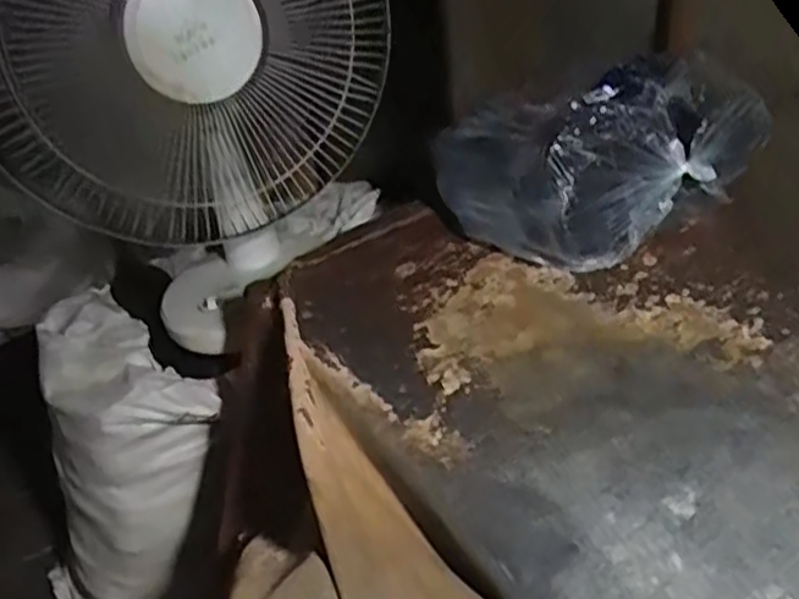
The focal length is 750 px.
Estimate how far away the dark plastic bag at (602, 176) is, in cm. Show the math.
Endpoints: (455, 216), (770, 114)
Actual size ≈ 32.4 cm
Apparent size = √((770 − 455)² + (216 − 114)²) = 331 px
Depth = focal length × actual size ÷ apparent size = 750 × 32.4 ÷ 331 = 73.4 cm
